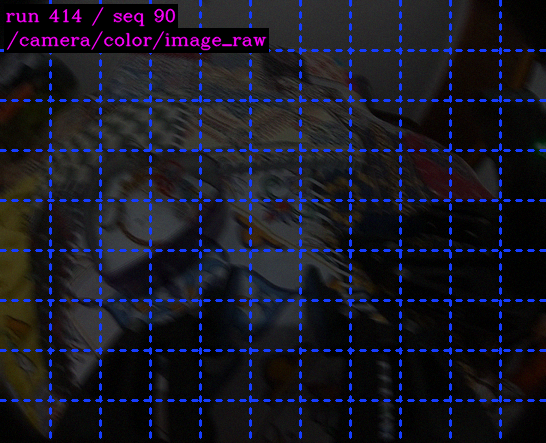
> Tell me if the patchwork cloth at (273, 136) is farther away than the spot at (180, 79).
no
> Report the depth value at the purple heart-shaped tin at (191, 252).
0.117 m
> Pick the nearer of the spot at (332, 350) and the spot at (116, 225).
the spot at (332, 350)
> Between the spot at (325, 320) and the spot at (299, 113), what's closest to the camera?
the spot at (325, 320)
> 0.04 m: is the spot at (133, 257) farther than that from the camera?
yes
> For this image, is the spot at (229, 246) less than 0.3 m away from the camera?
yes
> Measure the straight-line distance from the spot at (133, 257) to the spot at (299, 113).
0.201 m
